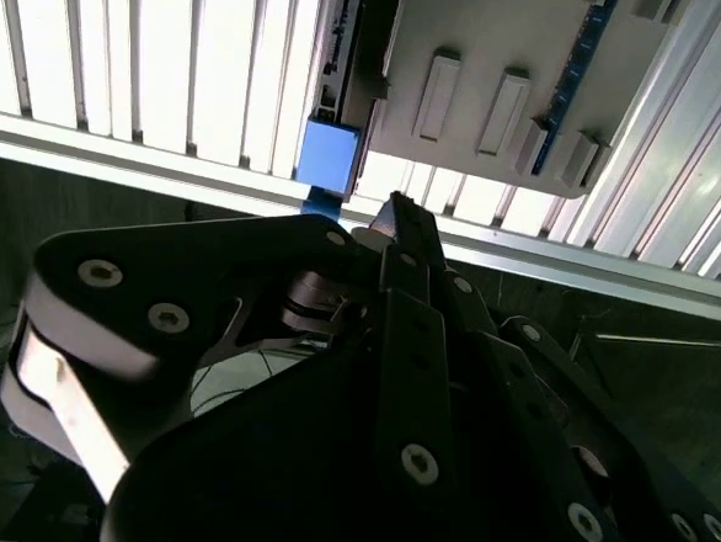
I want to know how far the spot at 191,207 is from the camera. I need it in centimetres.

I'd say 116.4 cm.

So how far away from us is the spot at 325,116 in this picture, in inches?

Maybe 7.4 in.

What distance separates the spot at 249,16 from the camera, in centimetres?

It's roughly 30.5 cm from the lens.

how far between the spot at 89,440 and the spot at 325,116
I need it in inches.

I get 5.8 in.

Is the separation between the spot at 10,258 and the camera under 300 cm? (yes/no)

yes

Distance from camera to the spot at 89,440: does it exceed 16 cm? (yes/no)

no

